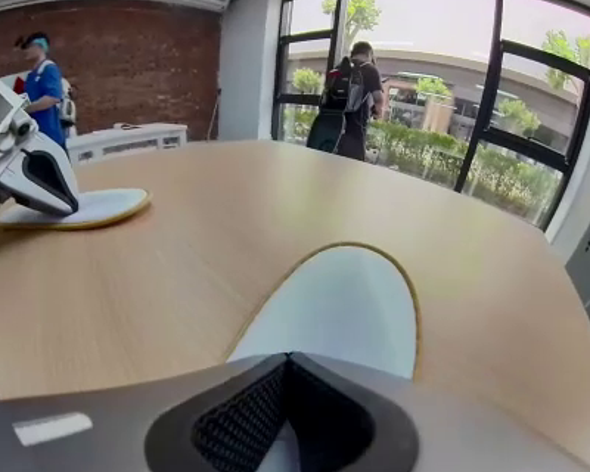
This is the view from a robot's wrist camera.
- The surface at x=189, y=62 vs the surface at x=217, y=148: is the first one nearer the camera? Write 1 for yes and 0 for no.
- 0
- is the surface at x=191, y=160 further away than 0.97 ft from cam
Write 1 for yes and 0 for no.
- 1
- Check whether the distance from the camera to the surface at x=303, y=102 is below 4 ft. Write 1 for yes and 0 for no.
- 0
